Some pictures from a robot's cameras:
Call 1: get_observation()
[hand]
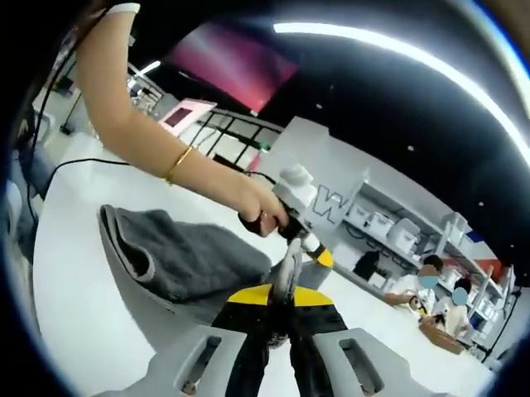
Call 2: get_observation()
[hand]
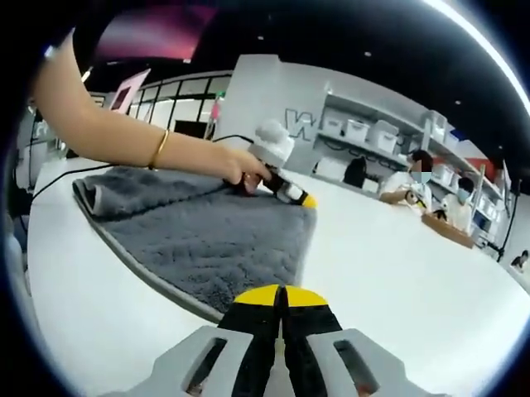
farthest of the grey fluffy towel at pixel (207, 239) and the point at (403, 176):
The point at (403, 176).
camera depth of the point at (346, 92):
226 centimeters.
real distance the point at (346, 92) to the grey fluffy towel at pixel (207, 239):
310 centimeters.
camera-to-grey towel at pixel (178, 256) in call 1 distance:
20 centimeters.
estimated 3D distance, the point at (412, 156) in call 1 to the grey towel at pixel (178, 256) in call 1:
309 centimeters.
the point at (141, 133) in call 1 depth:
15 centimeters.
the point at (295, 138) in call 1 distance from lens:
301 centimeters.
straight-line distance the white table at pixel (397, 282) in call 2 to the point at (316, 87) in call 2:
308 centimeters.
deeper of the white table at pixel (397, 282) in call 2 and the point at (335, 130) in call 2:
The point at (335, 130) in call 2.
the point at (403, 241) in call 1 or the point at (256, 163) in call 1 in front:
The point at (403, 241) in call 1.
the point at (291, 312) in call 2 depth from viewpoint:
7 centimeters.
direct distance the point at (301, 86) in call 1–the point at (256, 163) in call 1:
155 centimeters.
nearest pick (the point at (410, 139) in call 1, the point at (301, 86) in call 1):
The point at (410, 139) in call 1.
